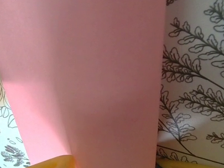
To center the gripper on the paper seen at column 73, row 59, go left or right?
left

